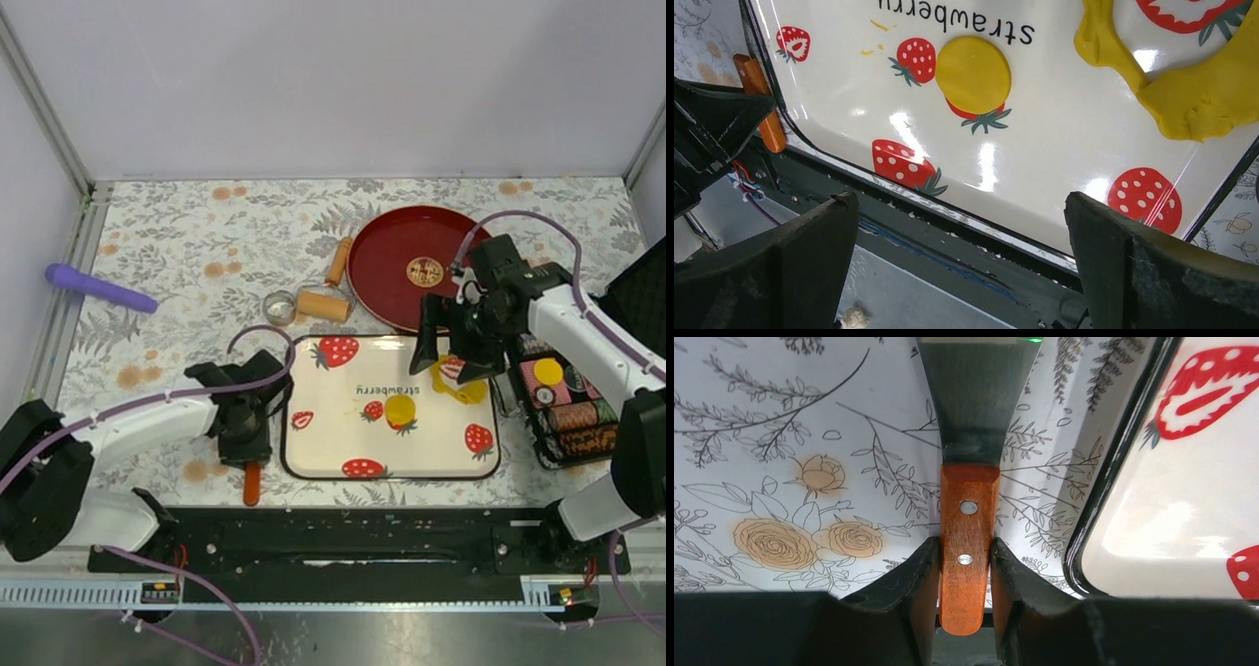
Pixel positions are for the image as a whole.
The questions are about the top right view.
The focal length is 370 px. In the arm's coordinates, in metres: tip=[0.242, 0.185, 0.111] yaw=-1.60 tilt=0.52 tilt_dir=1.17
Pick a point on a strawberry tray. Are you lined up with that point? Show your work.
Strawberry tray: at (1075, 141)
Where the gripper would land: (1045, 84)
Error right in the picture ~ 0.025 m
Error up in the picture ~ -0.034 m
Picture right, in the arm's axes = (cos(yaw), sin(yaw)) = (cos(-1.60), sin(-1.60)) = (-0.029, -1.000)
Picture up, in the arm's axes = (-sin(yaw), cos(yaw)) = (1.000, -0.029)
Move = error right * picture right + error up * picture up = 0.025 * (-0.029, -1.000) + (-0.034) * (1.000, -0.029) = (-0.035, -0.024) m
Goal = tip + move = (0.242, 0.185) + (-0.035, -0.024) = (0.207, 0.161) m
Length of the move = sqrt((-0.035)**2 + (-0.024)**2) = 0.042 m
Lined up (within 0.02 m)? 0.042 >= 0.02, so no
